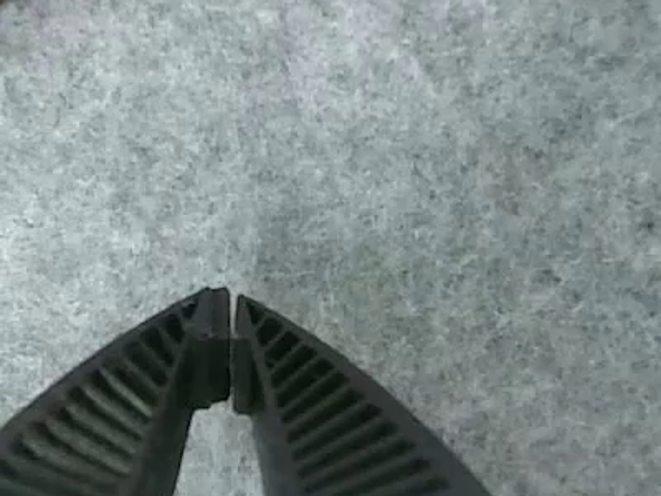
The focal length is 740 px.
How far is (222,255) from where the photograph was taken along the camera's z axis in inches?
5.51

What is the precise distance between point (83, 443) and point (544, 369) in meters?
0.08

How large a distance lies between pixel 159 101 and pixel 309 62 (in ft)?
0.10

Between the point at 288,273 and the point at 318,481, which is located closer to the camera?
the point at 318,481

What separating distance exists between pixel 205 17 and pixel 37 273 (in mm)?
59

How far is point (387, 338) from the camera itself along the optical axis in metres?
0.14

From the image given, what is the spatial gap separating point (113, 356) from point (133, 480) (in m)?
0.03

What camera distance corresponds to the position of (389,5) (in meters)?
0.14

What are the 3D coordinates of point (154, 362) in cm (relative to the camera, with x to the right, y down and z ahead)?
(-2.6, 1.7, 10.9)

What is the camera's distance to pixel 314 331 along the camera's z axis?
140mm

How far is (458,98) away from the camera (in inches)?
5.53

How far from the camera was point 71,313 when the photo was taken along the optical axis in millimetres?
140

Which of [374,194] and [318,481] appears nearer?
[318,481]

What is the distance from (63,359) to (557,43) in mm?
110

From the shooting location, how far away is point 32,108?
5.57 inches

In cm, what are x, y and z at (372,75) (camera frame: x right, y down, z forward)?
(0.8, -3.3, 14.1)

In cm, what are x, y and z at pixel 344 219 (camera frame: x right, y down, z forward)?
(0.3, -0.5, 14.0)

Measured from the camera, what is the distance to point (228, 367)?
0.12m

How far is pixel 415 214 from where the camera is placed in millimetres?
140

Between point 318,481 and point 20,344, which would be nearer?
point 318,481

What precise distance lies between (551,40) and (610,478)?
0.260ft
